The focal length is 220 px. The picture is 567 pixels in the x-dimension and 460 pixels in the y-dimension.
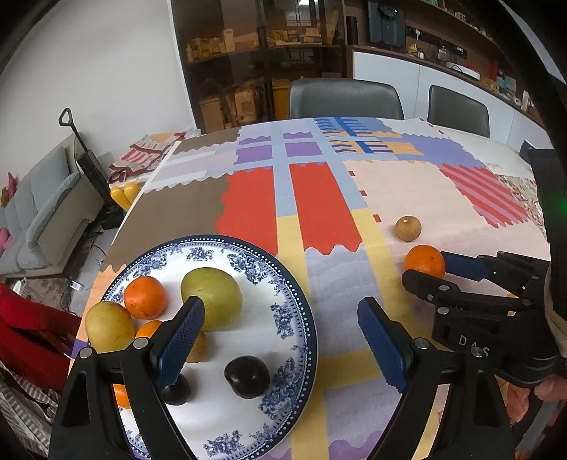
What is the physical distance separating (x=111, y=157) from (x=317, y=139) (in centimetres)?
174.9

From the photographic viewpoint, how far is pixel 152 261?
201 millimetres

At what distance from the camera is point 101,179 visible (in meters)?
1.222

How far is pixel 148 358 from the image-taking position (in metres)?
0.063

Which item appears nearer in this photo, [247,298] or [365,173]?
[247,298]

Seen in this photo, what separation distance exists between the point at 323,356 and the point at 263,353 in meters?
0.043

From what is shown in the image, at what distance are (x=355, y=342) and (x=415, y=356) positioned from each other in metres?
0.088

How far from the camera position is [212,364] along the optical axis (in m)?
0.137

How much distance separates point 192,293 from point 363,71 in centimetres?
113.6

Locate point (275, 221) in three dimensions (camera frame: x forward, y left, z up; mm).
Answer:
(239, 6, 21)

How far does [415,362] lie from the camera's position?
61 mm

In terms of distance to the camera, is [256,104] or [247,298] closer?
[247,298]

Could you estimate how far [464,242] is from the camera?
0.628ft

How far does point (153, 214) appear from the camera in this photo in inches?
10.88

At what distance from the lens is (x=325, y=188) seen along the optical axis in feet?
0.895

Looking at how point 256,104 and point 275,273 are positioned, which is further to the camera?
point 256,104

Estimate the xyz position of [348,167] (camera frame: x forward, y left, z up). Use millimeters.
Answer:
(307, -103, 111)

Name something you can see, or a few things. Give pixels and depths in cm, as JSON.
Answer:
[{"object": "yellow pear-like fruit", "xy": [107, 327], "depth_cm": 12.0}, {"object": "bench", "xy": [407, 188], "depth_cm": 26.6}, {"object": "blue-and-white plate", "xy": [294, 300], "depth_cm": 15.9}, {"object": "large green fruit", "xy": [212, 297], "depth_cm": 13.2}]
